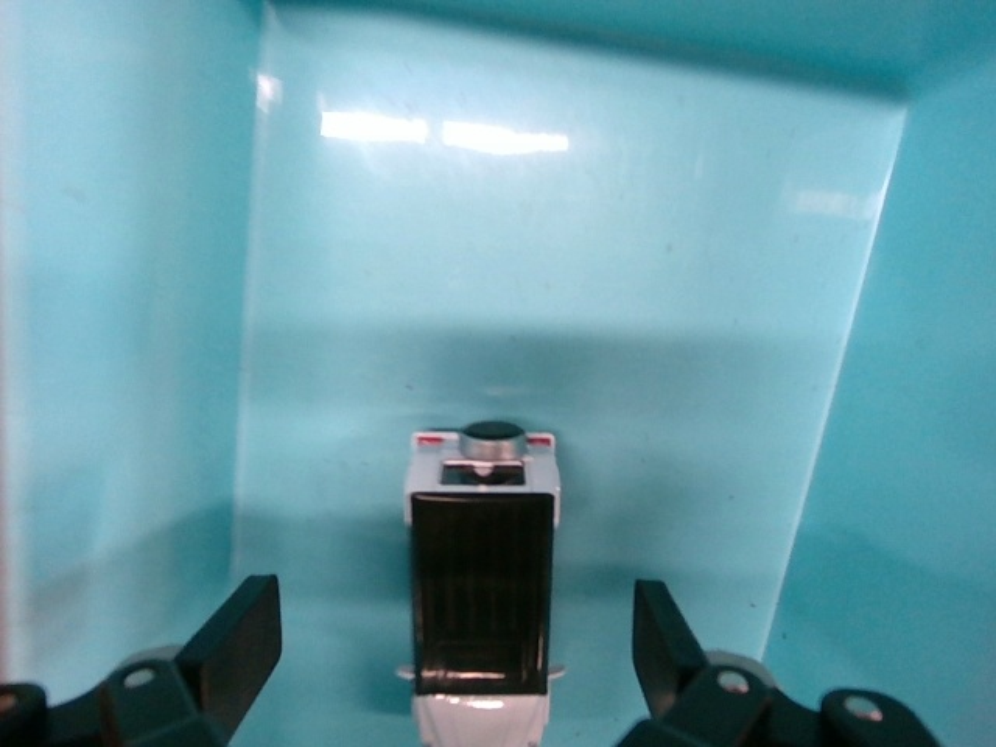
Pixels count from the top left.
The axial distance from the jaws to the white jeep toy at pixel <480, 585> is 1.3 cm.
